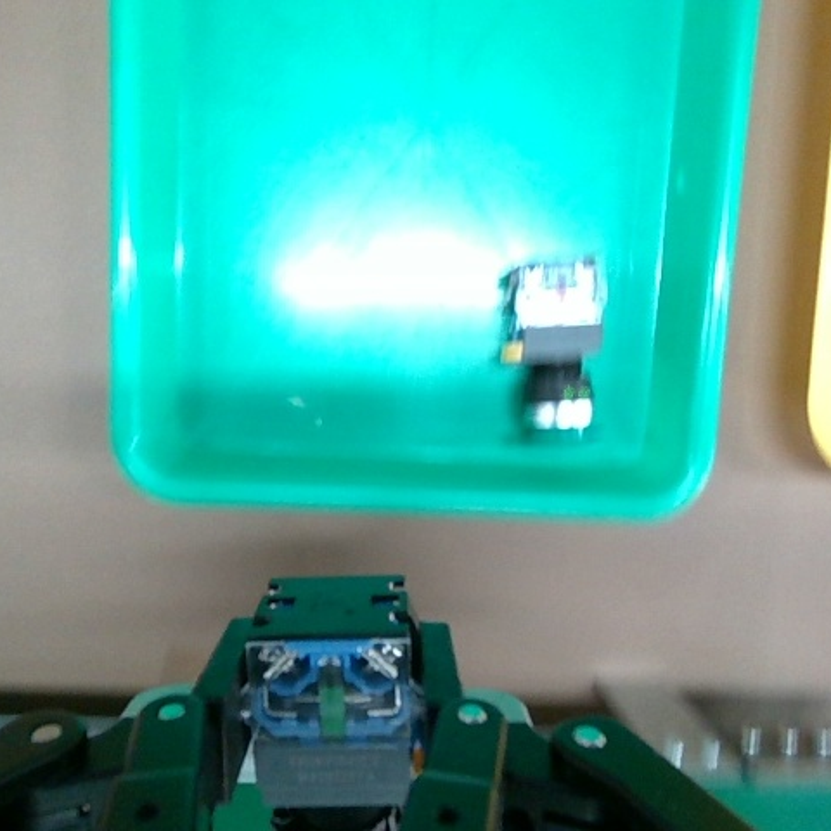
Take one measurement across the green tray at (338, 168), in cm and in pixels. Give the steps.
Actual span: about 24.6 cm
Edge pixels: (115, 258), (731, 258)
Apparent span = 731 - 115 = 616 px
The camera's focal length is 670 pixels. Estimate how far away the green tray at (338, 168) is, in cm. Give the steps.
Depth = focal length * actual span / apparent span = 670 * 24.6 / 616 = 26.8 cm
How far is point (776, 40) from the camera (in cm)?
28.2
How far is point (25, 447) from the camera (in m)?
0.300
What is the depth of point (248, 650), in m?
0.135
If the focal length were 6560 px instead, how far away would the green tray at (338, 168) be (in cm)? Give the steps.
Depth = focal length * actual span / apparent span = 6560 * 24.6 / 616 = 262.0 cm
